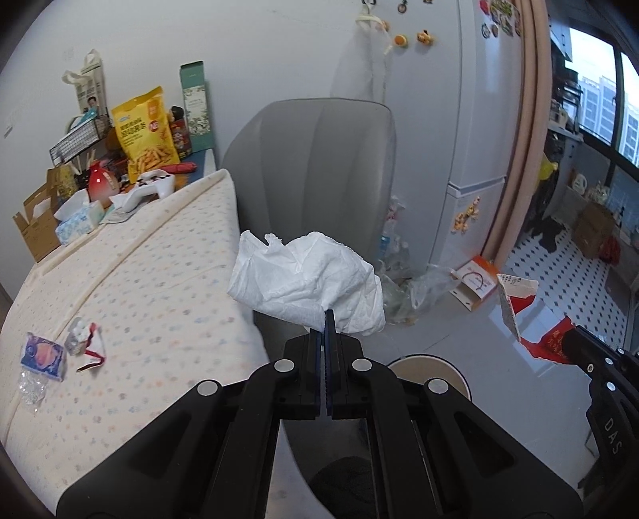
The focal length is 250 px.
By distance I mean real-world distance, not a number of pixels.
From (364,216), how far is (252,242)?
29.8cm

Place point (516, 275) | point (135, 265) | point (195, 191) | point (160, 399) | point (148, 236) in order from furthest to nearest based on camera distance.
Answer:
point (516, 275) → point (195, 191) → point (148, 236) → point (135, 265) → point (160, 399)

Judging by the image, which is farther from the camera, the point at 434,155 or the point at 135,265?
the point at 434,155

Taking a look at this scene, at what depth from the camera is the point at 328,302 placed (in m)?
0.115

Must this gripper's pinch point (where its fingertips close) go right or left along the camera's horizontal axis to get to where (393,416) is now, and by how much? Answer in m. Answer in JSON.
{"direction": "right", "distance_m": 0.021}

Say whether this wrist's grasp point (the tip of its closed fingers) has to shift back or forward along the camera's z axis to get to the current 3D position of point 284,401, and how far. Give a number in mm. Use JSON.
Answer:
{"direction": "back", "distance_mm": 62}

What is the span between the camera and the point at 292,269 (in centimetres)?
11.1

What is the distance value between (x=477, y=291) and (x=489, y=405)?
0.535 meters

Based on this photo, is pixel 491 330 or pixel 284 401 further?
pixel 491 330

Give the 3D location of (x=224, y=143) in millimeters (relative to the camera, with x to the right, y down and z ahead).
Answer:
(-382, -455, 865)

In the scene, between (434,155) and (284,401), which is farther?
(434,155)

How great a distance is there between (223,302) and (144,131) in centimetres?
68.3

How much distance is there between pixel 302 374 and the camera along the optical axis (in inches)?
3.14

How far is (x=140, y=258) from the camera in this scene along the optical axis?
12.51 inches

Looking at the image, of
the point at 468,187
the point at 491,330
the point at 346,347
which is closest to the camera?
the point at 346,347

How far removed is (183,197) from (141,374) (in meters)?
0.349

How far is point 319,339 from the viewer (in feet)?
0.334

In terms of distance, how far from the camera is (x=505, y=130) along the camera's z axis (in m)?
0.688

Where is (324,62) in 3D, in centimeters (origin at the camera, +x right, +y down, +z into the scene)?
(2.1, -81.4, 80.2)

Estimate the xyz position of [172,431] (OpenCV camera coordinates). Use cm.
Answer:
(-4.1, 4.9, 4.7)

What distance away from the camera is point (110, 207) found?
0.476m

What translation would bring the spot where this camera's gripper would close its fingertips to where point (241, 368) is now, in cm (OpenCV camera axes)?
(-6.8, 6.4, 6.2)

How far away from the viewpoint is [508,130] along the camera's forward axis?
2.287 feet

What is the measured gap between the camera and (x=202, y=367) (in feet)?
0.621

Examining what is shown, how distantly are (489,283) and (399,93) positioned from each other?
971 millimetres

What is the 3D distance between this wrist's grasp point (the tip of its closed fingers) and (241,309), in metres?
0.146

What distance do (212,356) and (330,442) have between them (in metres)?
0.738
